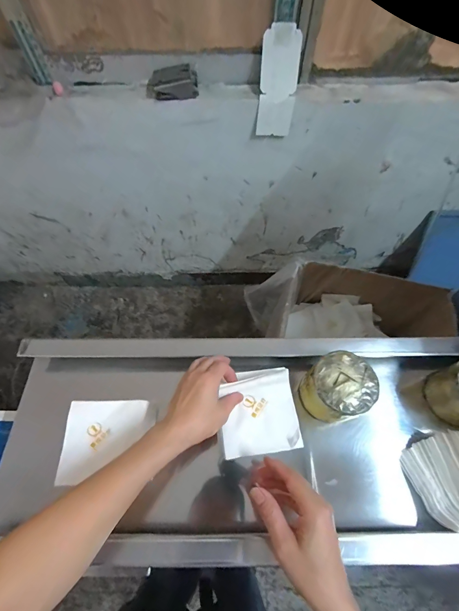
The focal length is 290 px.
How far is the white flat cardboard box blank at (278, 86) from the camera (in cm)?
85.4
